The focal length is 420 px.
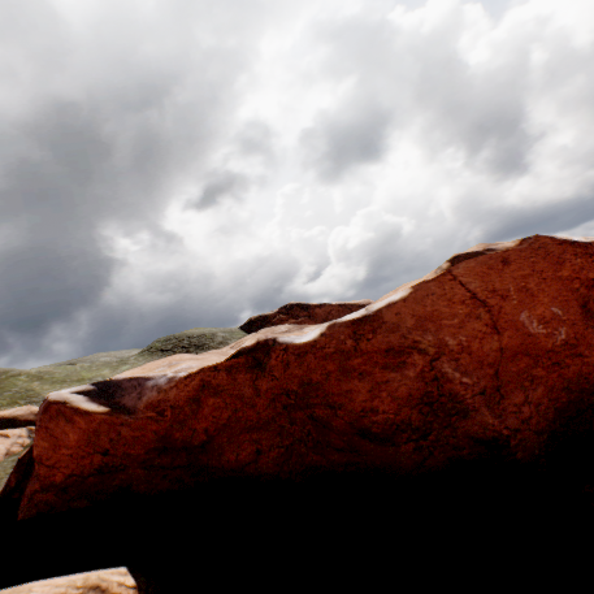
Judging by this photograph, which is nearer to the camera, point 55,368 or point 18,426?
point 18,426

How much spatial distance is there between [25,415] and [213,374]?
2528 centimetres

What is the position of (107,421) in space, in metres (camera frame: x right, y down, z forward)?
(-8.54, 5.56, 18.18)

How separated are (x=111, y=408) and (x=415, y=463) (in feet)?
43.6

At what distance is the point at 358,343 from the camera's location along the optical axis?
16473mm

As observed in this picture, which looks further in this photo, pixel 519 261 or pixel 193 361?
pixel 193 361

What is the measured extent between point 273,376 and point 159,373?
5603 mm

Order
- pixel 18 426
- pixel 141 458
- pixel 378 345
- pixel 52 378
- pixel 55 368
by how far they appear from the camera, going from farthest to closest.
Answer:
pixel 55 368 → pixel 52 378 → pixel 18 426 → pixel 141 458 → pixel 378 345

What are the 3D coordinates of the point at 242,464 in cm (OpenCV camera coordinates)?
(-255, 744, 1900)

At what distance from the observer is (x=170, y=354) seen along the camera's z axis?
5985 centimetres

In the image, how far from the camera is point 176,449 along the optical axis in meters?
18.9

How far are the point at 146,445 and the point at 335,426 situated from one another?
8395 millimetres

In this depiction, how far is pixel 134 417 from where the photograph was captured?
18.0m

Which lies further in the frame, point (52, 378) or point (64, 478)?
point (52, 378)

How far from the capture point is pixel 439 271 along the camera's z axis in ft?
59.0

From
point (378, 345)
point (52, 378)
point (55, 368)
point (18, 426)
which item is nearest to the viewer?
point (378, 345)

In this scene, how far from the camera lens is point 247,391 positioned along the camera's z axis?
18.0 metres

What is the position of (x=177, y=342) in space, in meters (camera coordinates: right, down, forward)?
(-18.75, 6.98, 63.34)

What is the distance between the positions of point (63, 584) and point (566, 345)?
19.4m

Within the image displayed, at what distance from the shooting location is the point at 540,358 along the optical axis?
1806 cm

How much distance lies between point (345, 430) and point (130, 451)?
967cm

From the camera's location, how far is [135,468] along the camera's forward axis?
19262mm

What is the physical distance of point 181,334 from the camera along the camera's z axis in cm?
6879
